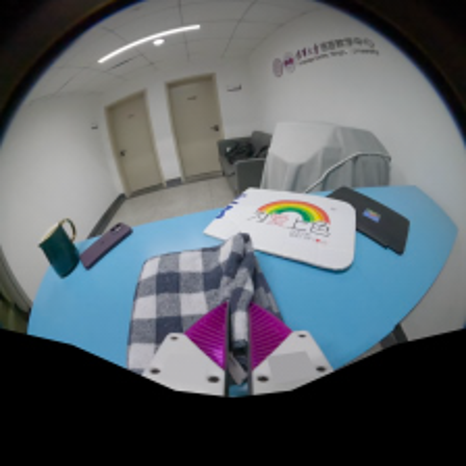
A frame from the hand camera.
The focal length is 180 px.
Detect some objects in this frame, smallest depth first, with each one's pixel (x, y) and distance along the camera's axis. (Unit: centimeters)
- black laptop: [383, 225], 30.7 cm
- white rainbow board: [319, 231], 31.2 cm
- purple smartphone: [119, 231], 40.5 cm
- gray fabric cover: [298, 152], 71.6 cm
- gray sofa: [248, 173], 163.0 cm
- black bag: [242, 150], 248.7 cm
- beige door: [130, 123], 267.4 cm
- beige door: [194, 109], 282.0 cm

